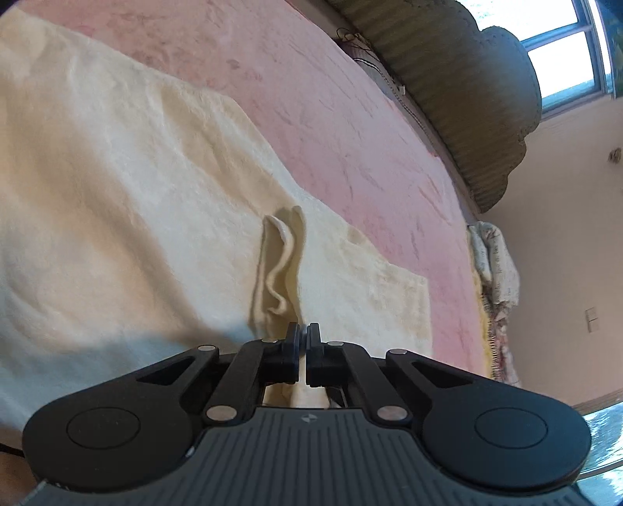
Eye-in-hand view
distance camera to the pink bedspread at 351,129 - 41 cm.
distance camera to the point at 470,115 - 132 cm.
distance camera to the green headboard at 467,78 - 113 cm.
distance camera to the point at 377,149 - 46 cm.
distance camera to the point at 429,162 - 75 cm.
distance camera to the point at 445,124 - 141 cm.
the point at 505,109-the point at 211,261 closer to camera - The point at 211,261.
